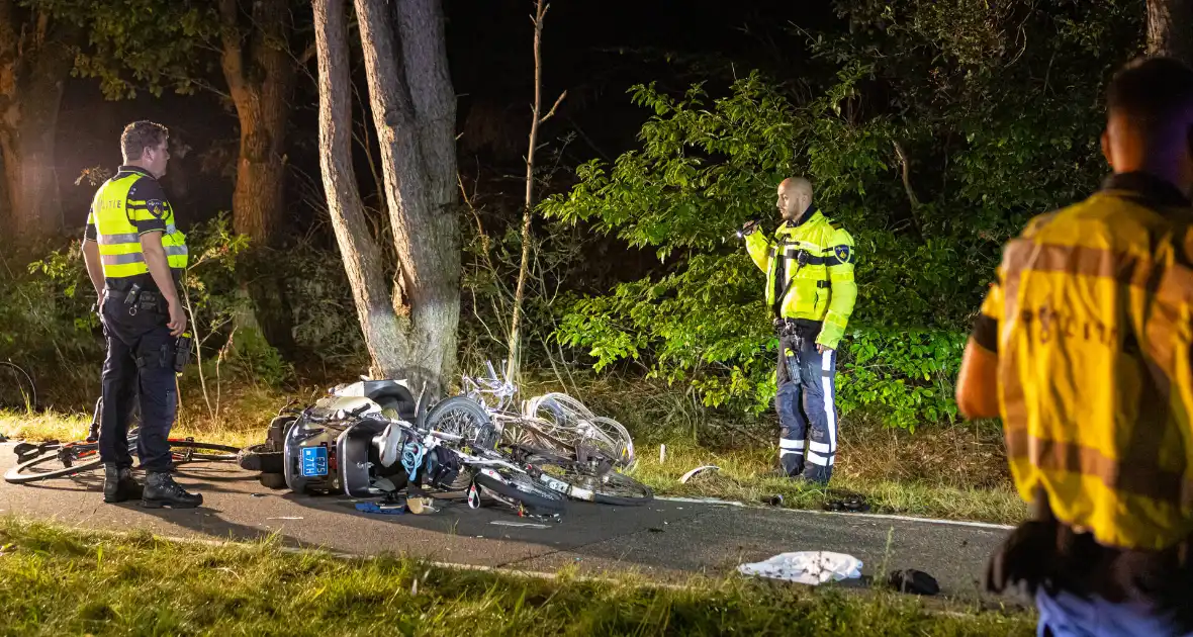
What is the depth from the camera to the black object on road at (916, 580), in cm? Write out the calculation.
Edge pixels: (886, 579), (939, 584)
Physical span across the line of sight ≈ 22.5 cm
Apparent span = √((939 - 886)² + (584 - 579)²) = 53 px
Focal length ≈ 1090 px
Distance = focal length · physical span / apparent span = 1090 · 22.5 / 53 = 462.7 cm
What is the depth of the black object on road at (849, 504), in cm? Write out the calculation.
Edge pixels: (823, 504), (869, 504)
Physical span across the line of sight ≈ 28.5 cm
Apparent span = 869 - 823 = 46 px
Distance = focal length · physical span / apparent span = 1090 · 28.5 / 46 = 675.3 cm
